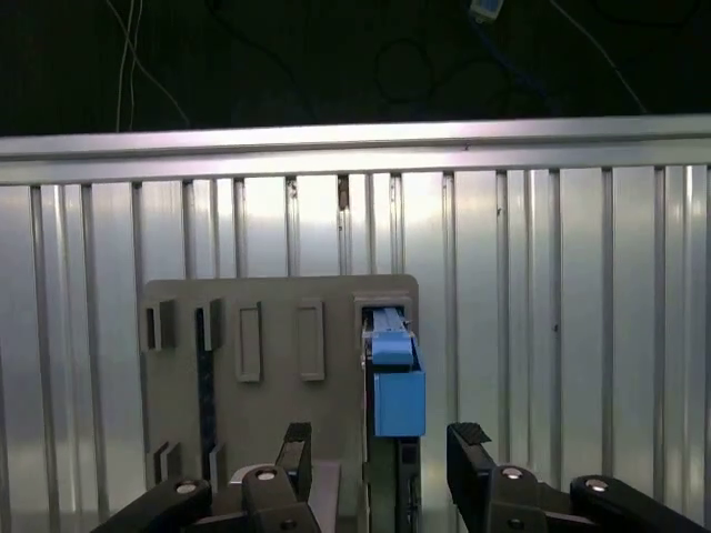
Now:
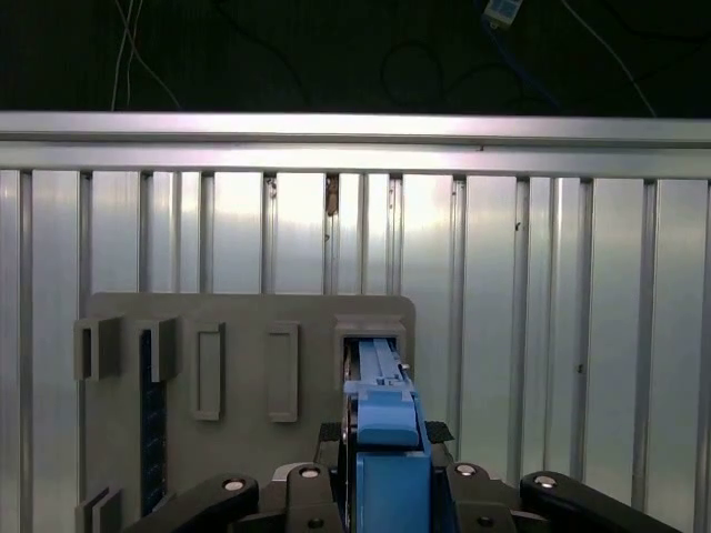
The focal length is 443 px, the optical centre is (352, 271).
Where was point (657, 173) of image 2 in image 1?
[613, 163]
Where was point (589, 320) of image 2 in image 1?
[561, 287]
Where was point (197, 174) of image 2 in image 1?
[229, 181]
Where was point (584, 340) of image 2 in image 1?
[558, 304]
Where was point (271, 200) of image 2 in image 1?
[292, 199]
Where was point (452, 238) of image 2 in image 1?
[445, 224]
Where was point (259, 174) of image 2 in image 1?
[281, 178]
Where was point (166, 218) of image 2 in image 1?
[205, 217]
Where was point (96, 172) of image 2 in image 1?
[144, 182]
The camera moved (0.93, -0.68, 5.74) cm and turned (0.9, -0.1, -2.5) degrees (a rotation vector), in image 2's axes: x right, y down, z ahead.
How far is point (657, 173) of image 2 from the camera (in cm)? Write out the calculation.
Match in image 1: (613, 163)
Lens distortion: small
With the camera's turn undone = (613, 163) rotated by (-0.9, 0.1, 2.5) degrees = (617, 182)
Disparity in x = 617 - 657 = -40 px
Pixels from centre = 617 - 352 = 265 px
Depth = (focal length * move right - pixels from centre * move ahead) / disparity = (443 * 0.93 - 265 * 5.74) / (-40) = (411.99 - 1521.1) / (-40) = -1109.11 / (-40) = 27.7 cm
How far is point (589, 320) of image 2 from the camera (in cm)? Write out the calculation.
Match in image 1: (561, 287)
Lens distortion: small
With the camera's turn undone = (561, 287) rotated by (-0.9, 0.1, 2.5) degrees = (561, 303)
Disparity in x = 561 - 589 = -28 px
Pixels from centre = 561 - 352 = 209 px
Depth = (focal length * move right - pixels from centre * move ahead) / disparity = (443 * 0.93 - 209 * 5.74) / (-28) = (411.99 - 1199.66) / (-28) = -787.67 / (-28) = 28.1 cm
